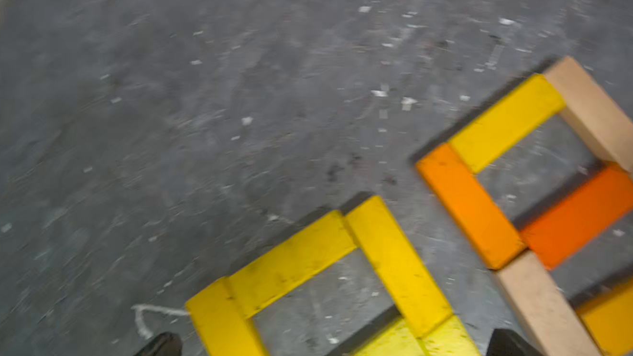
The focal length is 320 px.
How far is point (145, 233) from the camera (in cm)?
24.6
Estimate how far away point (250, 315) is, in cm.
21.8
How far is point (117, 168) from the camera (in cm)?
25.8
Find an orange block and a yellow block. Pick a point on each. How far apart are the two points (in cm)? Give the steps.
Orange block: at (491, 233), depth ~ 22.7 cm
Yellow block: at (533, 102), depth ~ 24.5 cm
Offset in the image plane ~ 9.9 cm
Depth offset = 24.5 - 22.7 = 1.8 cm
Total distance = sqrt(offset in the image plane**2 + depth offset**2) = sqrt(9.9**2 + 1.8**2) = 10.1 cm
